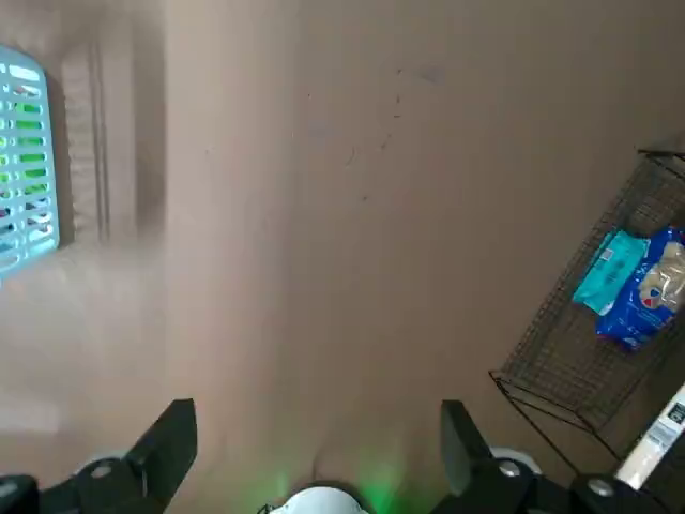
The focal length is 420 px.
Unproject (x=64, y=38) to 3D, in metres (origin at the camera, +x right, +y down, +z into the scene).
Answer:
(-0.348, -0.276, 0.514)

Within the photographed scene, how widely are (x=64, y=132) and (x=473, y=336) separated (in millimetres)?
650

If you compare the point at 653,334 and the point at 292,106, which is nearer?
the point at 292,106

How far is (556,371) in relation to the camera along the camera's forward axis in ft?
2.197

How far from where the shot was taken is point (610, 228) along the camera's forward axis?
1.992 feet

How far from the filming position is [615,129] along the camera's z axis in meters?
0.569

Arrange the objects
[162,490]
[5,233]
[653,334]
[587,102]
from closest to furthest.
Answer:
[162,490], [5,233], [587,102], [653,334]

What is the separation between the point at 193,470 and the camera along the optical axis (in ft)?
2.291

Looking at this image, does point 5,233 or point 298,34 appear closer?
point 5,233

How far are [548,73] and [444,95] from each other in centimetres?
14.1

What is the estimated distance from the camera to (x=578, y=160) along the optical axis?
1.898ft

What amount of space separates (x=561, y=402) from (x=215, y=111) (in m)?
0.700

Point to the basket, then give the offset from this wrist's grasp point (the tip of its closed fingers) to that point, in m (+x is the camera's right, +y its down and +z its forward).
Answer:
[27,161], offset (-0.369, -0.171, 0.335)

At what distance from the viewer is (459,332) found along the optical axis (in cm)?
64.5

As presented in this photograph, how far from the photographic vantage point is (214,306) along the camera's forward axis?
619 mm

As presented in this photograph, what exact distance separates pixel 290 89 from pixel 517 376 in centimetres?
55.7

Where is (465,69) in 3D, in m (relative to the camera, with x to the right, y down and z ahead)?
(0.159, -0.249, 0.540)

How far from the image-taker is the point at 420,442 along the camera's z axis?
0.699 m
